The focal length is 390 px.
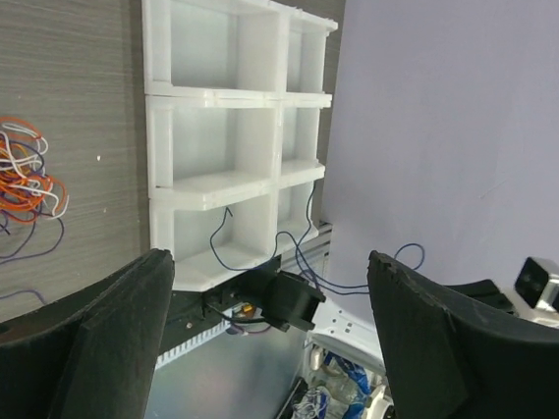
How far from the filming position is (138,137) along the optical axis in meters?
0.46

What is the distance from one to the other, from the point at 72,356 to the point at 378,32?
0.84 metres

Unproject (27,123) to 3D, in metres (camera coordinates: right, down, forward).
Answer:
(-0.240, -0.082, 0.361)

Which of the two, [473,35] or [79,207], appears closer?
[79,207]

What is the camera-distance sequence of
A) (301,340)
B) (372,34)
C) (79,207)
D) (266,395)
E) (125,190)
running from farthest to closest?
(301,340) > (266,395) > (372,34) > (125,190) > (79,207)

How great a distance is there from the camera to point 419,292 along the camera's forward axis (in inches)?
3.88

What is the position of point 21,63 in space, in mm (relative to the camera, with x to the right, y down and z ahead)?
(-236, -133, 347)

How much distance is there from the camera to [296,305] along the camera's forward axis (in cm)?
58.6

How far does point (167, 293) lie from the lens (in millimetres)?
141

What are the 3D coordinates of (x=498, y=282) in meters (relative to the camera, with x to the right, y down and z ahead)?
(0.415, 0.138, 0.726)

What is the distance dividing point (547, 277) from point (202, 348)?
503mm

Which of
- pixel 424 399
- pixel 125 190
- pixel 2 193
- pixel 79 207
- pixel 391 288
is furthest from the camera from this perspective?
pixel 125 190

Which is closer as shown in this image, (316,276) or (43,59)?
(43,59)

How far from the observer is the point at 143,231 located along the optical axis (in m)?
0.50

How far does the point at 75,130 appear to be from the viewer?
1.309 ft

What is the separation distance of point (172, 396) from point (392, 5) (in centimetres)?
82.0

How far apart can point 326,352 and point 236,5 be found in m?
0.85

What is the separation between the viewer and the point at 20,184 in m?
0.32

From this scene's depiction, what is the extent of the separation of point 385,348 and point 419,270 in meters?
0.74

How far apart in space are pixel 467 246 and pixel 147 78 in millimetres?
644

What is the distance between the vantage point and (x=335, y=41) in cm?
76.6

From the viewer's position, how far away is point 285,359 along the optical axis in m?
0.89
